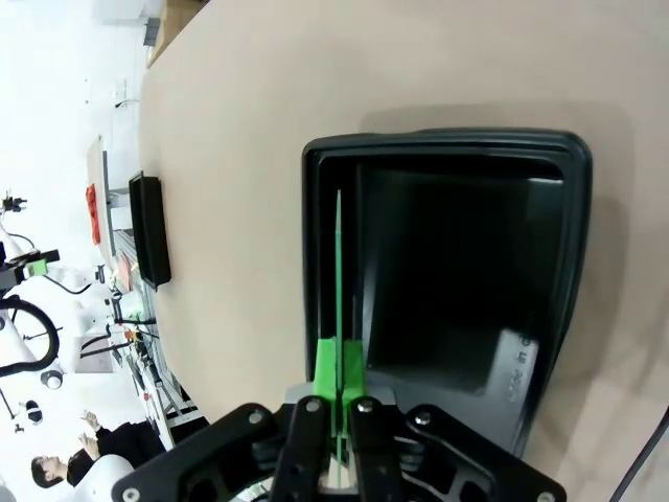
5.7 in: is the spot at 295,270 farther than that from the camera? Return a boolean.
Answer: true
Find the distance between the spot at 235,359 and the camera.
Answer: 402 mm
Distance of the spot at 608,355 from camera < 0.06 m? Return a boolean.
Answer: false
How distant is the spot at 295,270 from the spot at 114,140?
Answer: 3150 mm
